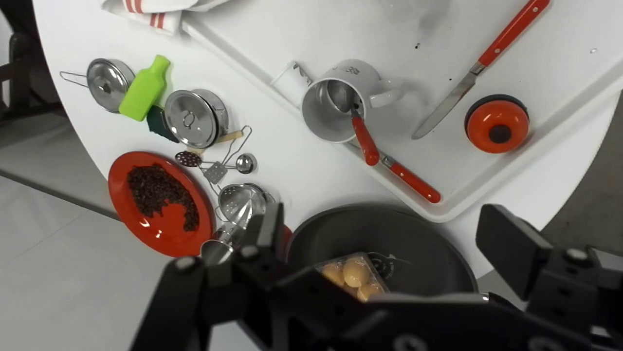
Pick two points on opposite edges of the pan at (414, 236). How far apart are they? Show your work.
Physical span ≈ 26.4 cm
Edges: (299, 226), (468, 265)
Apparent span = √((468 - 299)² + (265 - 226)²) = 173 px
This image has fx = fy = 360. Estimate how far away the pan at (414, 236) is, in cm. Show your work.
Distance = focal length × physical span / apparent span = 360 × 26.4 / 173 = 54.9 cm
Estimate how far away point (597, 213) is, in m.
1.24
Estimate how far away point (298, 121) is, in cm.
55.8
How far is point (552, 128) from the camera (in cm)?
42.5
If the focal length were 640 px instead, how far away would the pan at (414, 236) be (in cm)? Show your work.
Distance = focal length × physical span / apparent span = 640 × 26.4 / 173 = 97.7 cm
